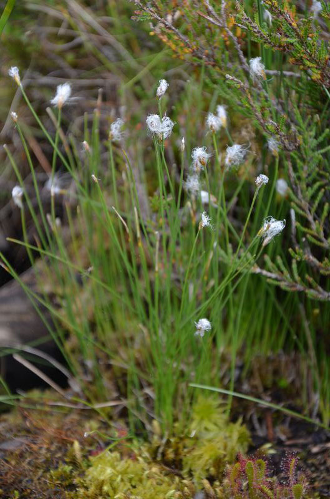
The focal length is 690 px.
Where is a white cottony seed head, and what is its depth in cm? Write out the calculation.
Position in the image: (271, 229)
Edge pixels: (262, 245), (284, 219)
Apparent size = sqrt((284 - 262)^2 + (245 - 219)^2) = 34 px
Actual size: about 1.6 cm
Distance from the camera = focal length * actual size / apparent size = 690 * 1.6 / 34 = 32.5 cm
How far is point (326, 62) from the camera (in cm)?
32.6
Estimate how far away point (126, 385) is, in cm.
43.3
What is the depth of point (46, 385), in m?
0.455
